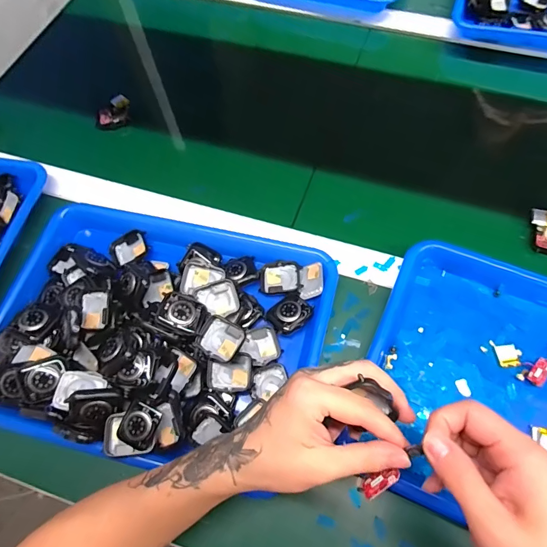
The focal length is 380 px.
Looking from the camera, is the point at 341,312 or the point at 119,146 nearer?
the point at 341,312

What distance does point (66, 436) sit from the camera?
1.051 feet

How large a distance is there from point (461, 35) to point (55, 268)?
635 mm

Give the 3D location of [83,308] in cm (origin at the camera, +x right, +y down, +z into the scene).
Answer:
(-18.8, 3.7, 38.6)

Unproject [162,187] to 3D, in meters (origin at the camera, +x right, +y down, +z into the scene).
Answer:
(-0.241, -0.183, 0.867)

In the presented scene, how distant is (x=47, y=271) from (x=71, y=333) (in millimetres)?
122

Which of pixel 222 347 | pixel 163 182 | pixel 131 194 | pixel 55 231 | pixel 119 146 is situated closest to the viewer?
pixel 222 347

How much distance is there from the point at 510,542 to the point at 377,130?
0.624 metres

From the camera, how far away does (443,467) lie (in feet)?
0.698

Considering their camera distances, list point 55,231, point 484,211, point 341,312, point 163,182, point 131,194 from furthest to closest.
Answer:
point 163,182
point 131,194
point 484,211
point 55,231
point 341,312

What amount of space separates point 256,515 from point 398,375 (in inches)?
7.36

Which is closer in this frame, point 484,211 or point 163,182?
point 484,211

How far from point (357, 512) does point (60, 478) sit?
0.399 metres

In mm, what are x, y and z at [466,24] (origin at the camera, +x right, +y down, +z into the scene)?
(278, -352, 565)

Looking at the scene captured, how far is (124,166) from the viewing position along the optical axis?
802mm

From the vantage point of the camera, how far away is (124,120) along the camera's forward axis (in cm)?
56.0

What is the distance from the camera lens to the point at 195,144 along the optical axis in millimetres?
853

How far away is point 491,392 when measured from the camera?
34.5 centimetres

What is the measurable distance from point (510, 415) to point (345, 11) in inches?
24.53

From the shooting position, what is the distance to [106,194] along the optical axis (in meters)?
0.537

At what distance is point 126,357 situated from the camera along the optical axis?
1.113ft

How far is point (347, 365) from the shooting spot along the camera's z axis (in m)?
0.261
